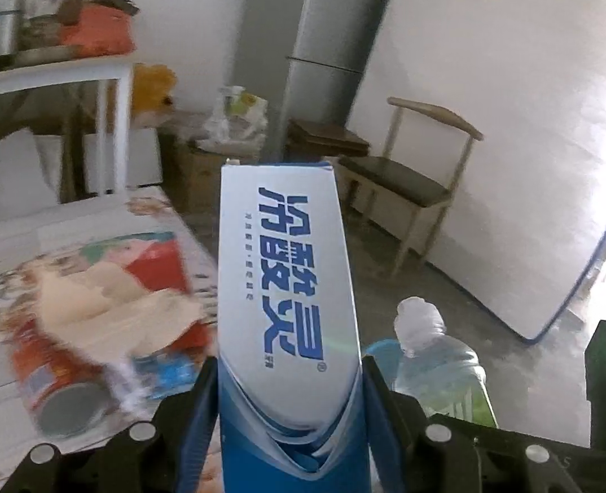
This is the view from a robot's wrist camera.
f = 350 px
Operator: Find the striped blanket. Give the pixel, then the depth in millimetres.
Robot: No striped blanket visible.
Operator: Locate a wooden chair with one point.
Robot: (420,180)
